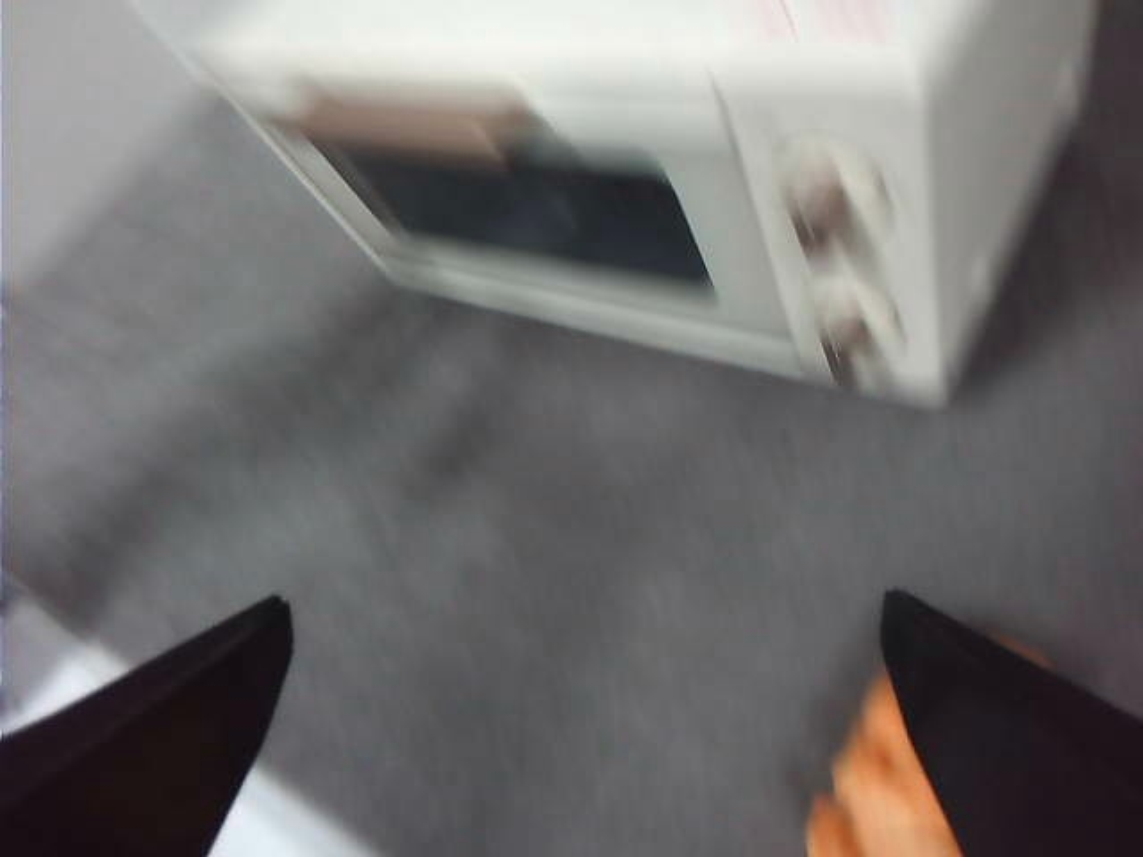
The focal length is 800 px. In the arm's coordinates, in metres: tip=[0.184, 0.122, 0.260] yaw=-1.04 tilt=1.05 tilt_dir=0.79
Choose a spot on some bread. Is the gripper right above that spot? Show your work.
Bread: at (870, 790)
Spot straight below the gripper: (839, 843)
Gap right in the image ≈ 0.014 m
Gap up in the image ≈ 0.015 m
Image right, in the arm's axes = (cos(yaw), sin(yaw)) = (cos(-1.04), sin(-1.04)) = (0.506, -0.862)
Image up, in the arm's axes = (-sin(yaw), cos(yaw)) = (0.862, 0.506)
Move = gap right × image right + gap up × image up = 0.014 × (0.506, -0.862) + 0.015 × (0.862, 0.506) = (0.020, -0.004) m
Goal = tip + move = (0.184, 0.122) + (0.020, -0.004) = (0.204, 0.118) m
Distance to move = √(0.020² + (-0.004)²) = 0.02040 m
Lined up (within 0.02 m)? 0.02040 ≥ 0.02, so no
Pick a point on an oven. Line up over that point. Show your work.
Oven: at (609, 161)
Spot straight below the gripper: (839, 843)
Gap right in the image ≈ -0.025 m
Gap up in the image ≈ 0.220 m
Image right, in the arm's axes = (cos(yaw), sin(yaw)) = (cos(-1.04), sin(-1.04)) = (0.506, -0.862)
Image up, in the arm's axes = (-sin(yaw), cos(yaw)) = (0.862, 0.506)
Move = gap right × image right + gap up × image up = -0.025 × (0.506, -0.862) + 0.220 × (0.862, 0.506) = (0.177, 0.133) m
Goal = tip + move = (0.184, 0.122) + (0.177, 0.133) = (0.361, 0.255) m
Distance to move = √(0.177² + 0.133²) = 0.221 m
Lined up before the move (within 0.02 m)? 0.221 ≥ 0.02, so no
